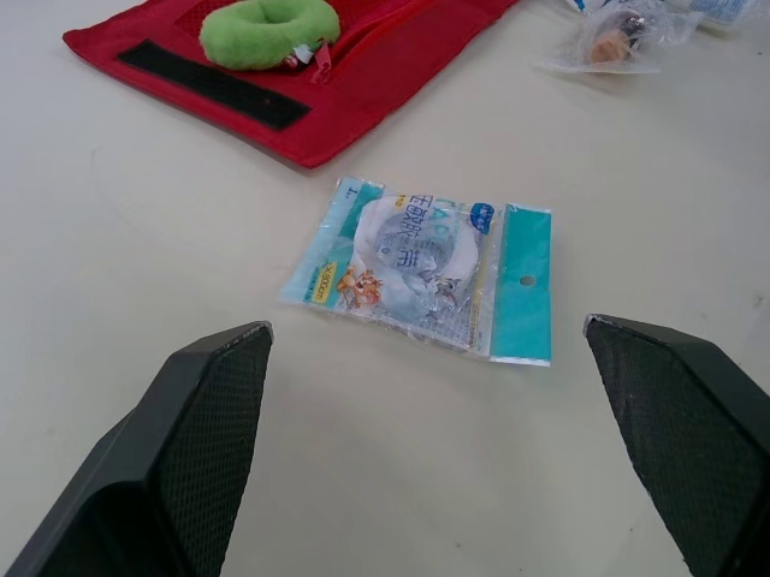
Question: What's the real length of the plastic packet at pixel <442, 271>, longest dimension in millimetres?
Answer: 91 millimetres

